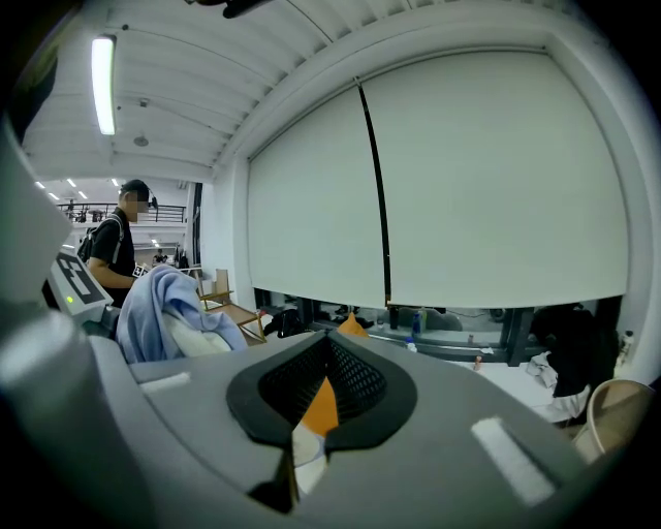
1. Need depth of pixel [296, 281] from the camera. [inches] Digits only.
56.7
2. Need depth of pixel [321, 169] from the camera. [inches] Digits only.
46.8
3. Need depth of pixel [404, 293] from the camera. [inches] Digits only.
34.7
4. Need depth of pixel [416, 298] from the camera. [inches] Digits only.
32.9
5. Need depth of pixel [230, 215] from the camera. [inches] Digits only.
73.8
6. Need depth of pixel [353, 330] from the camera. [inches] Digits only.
24.8
